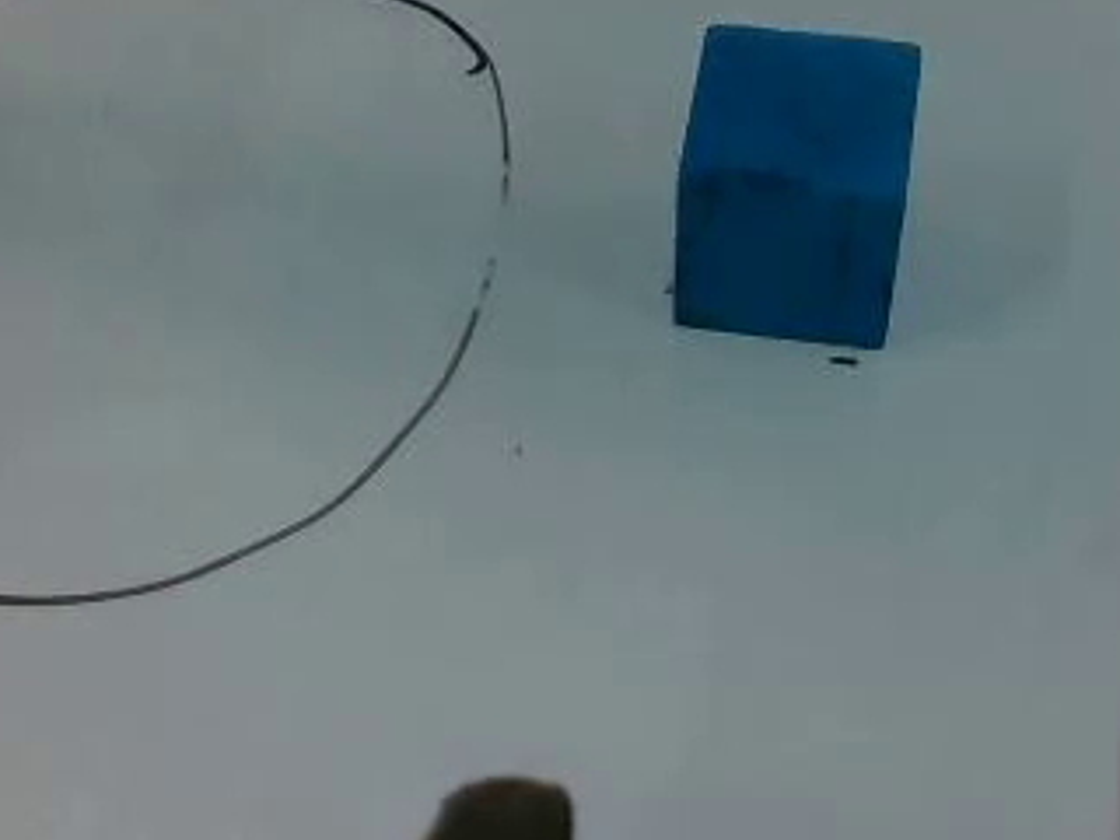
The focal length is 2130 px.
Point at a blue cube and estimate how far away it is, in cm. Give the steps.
Pixel: (803, 117)
Edges: (776, 338), (810, 32)
Apparent size = √((810 - 776)² + (338 - 32)²) = 308 px
Actual size ≈ 6.9 cm
Depth = focal length · actual size / apparent size = 2130 · 6.9 / 308 = 47.7 cm
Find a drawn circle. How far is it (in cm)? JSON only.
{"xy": [127, 260], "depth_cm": 50.3}
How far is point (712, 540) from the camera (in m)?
0.448
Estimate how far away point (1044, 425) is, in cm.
46.8
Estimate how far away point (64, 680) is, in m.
0.429
